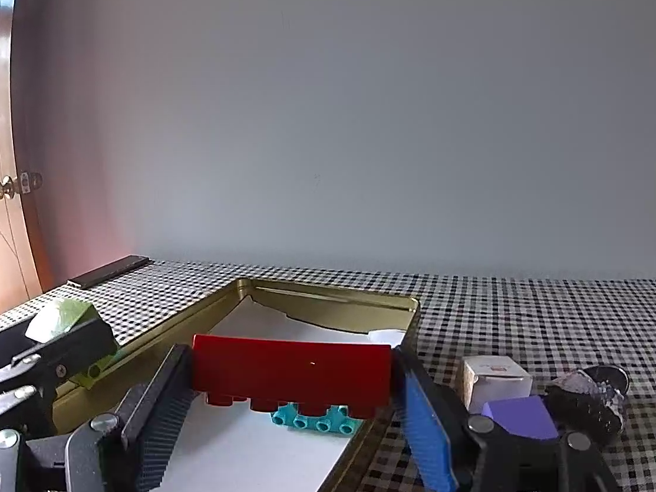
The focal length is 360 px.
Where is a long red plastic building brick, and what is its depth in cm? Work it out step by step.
Location: (290, 372)
Opposite edges: (289, 402), (292, 341)
Apparent span = sqrt((292 - 289)^2 + (402 - 341)^2) = 61 px
Real span: about 1.8 cm
Distance = focal length * real span / apparent span = 360 * 1.8 / 61 = 10.6 cm
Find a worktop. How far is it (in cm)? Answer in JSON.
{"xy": [581, 322], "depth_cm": 29.4}
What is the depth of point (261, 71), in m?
0.512
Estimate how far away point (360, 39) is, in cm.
43.5
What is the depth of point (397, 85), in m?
0.436
